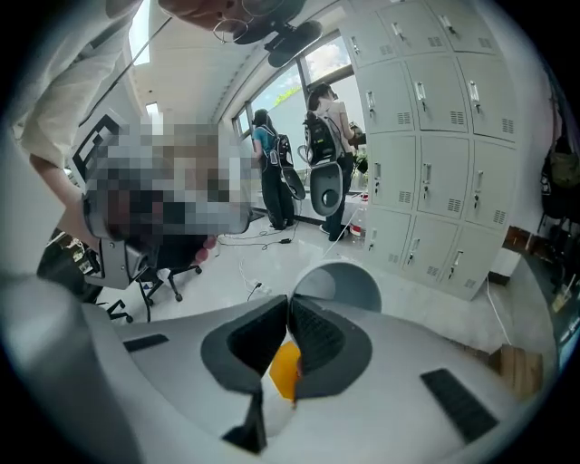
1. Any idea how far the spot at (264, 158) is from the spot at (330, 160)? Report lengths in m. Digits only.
1.00
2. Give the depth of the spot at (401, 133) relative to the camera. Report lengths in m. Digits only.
0.54
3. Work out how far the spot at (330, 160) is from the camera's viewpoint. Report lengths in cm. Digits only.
106
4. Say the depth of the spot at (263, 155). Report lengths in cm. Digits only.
167
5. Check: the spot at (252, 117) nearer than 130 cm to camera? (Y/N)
N
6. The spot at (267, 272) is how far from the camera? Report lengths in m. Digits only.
1.22
